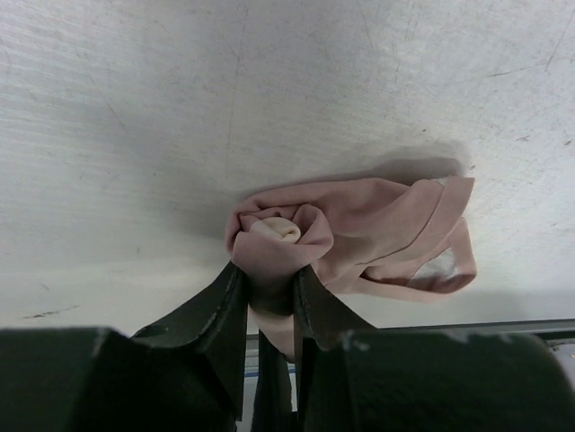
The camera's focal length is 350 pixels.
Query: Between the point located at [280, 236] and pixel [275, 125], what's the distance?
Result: 0.040 m
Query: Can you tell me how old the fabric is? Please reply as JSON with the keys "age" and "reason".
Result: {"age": null, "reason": "The photo can't show how old the fabric is."}
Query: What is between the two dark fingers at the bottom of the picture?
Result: It is a bunched-up piece of dusty pink fabric.
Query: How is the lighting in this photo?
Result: Dim and uneven, with soft shadows
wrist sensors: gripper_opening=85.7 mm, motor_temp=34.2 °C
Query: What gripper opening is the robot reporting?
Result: The reported gripper opening is 85.7 mm.
